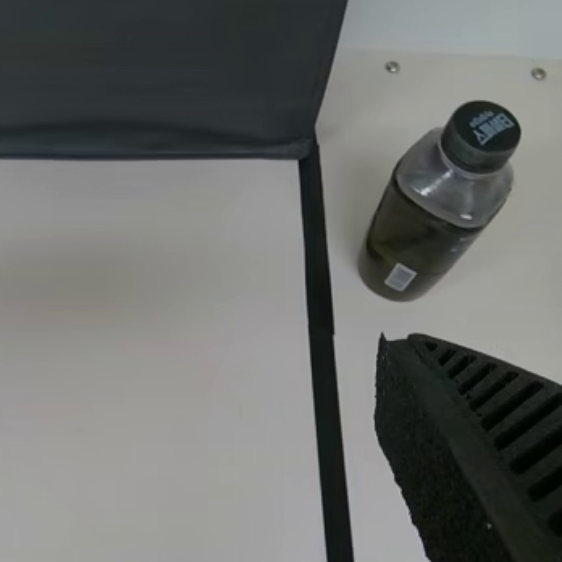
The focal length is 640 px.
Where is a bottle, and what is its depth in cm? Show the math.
Pixel: (451, 184)
Edge pixels: (397, 163), (478, 233)
Apparent size = √((478 − 397)² + (233 − 163)²) = 107 px
Real size ≈ 6.5 cm
Distance from the camera = focal length × real size / apparent size = 640 × 6.5 / 107 = 38.9 cm
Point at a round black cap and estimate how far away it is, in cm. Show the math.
Pixel: (483, 130)
Edge pixels: (462, 168), (498, 105)
Apparent size = √((498 − 462)² + (168 − 105)²) = 73 px
Real size ≈ 4.1 cm
Distance from the camera = focal length × real size / apparent size = 640 × 4.1 / 73 = 35.9 cm
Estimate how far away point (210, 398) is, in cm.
44.7
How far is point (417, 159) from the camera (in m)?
0.38
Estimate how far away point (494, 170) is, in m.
0.36
